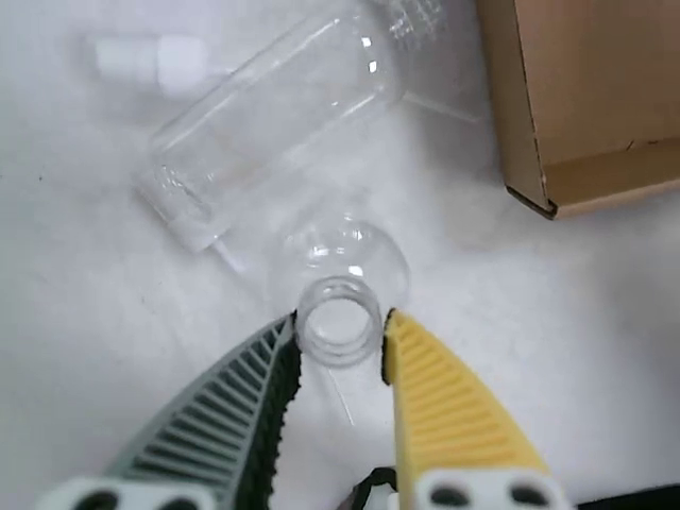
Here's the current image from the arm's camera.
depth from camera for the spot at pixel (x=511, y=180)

0.189 m.

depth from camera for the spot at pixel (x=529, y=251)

0.209 m.

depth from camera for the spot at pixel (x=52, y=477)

0.258 m.

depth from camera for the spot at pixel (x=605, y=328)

0.222 m.

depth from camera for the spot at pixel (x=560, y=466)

0.251 m.

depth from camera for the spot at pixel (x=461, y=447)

0.086 m.

